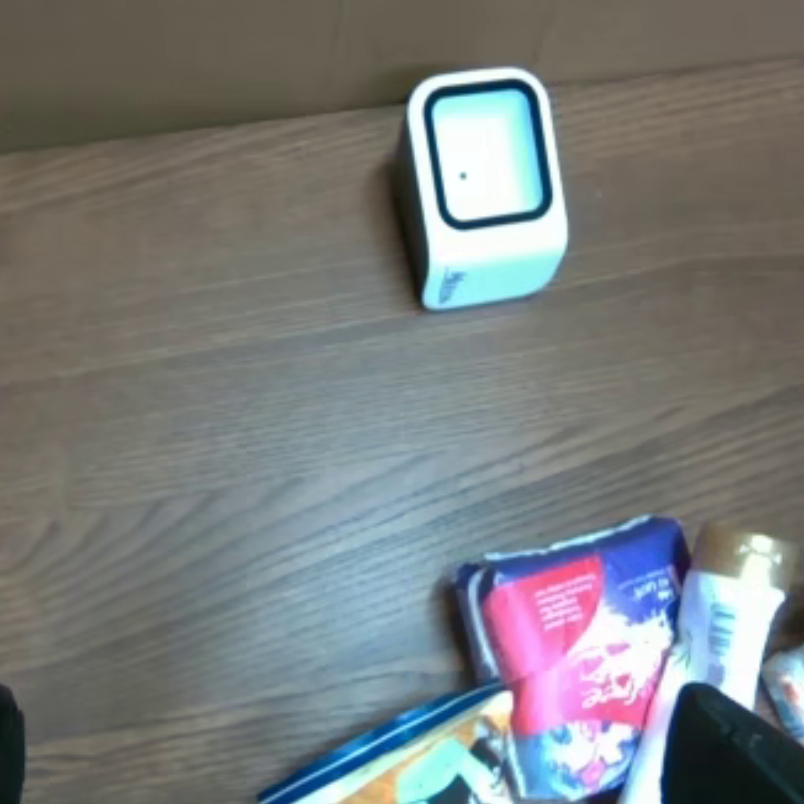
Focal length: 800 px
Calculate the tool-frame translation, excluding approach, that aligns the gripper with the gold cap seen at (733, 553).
Right 20.7 centimetres, down 15.6 centimetres

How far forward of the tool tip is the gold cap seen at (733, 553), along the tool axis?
Approximately 27.1 centimetres

